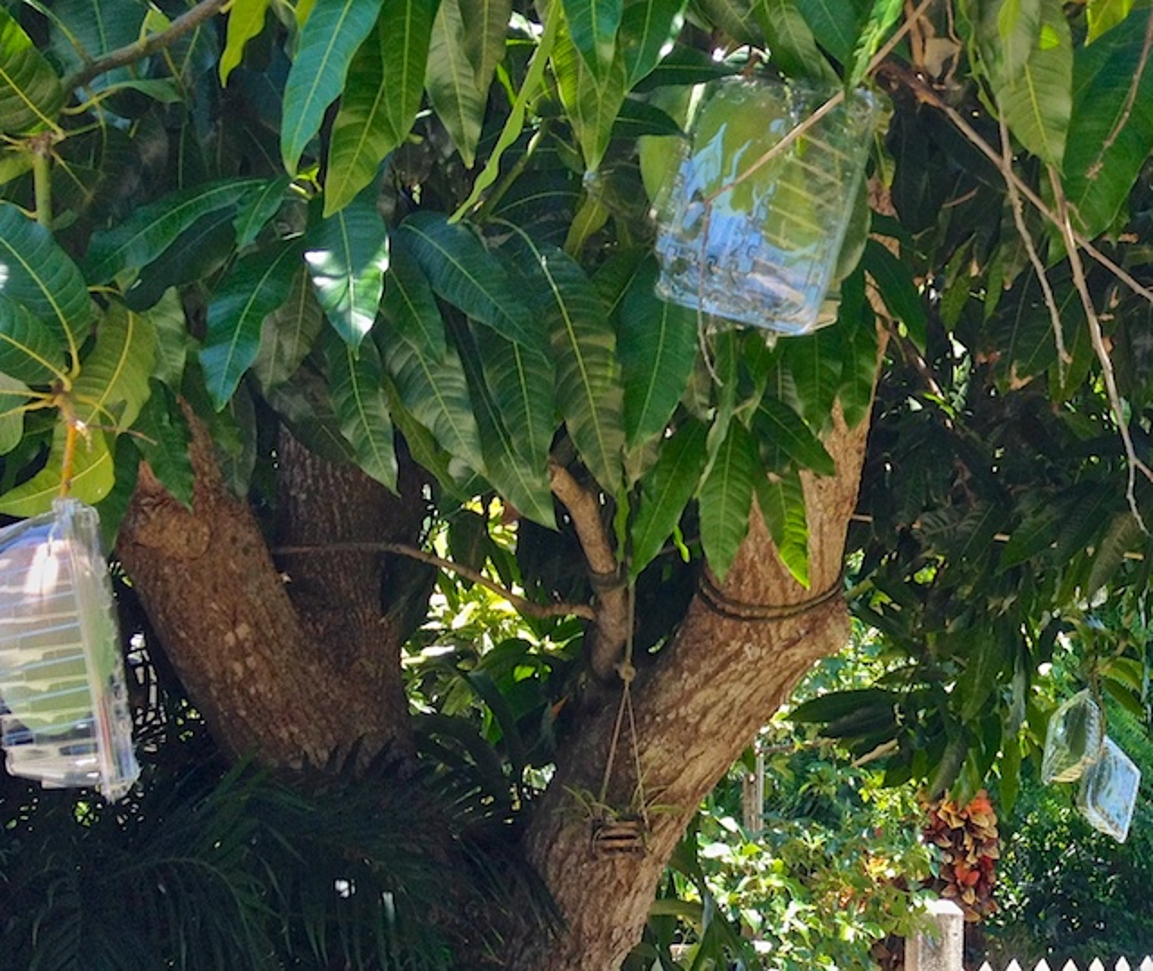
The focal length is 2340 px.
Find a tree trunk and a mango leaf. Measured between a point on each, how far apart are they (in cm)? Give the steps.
Tree trunk: pixel (258, 615), depth ≈ 260.3 cm
Mango leaf: pixel (582, 362), depth ≈ 198.6 cm
Gap in the image plane ≈ 43.7 cm
Depth gap = 260.3 − 198.6 = 61.7 cm
Distance = √(gap in the image plane² + depth gap²) = √(43.7² + 61.7²) = 75.6 cm
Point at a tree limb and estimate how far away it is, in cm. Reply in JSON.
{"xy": [449, 568], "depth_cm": 271.5}
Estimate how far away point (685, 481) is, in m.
2.05
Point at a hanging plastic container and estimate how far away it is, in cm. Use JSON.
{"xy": [762, 202], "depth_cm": 185.6}
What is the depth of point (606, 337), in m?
1.97
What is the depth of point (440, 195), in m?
2.16
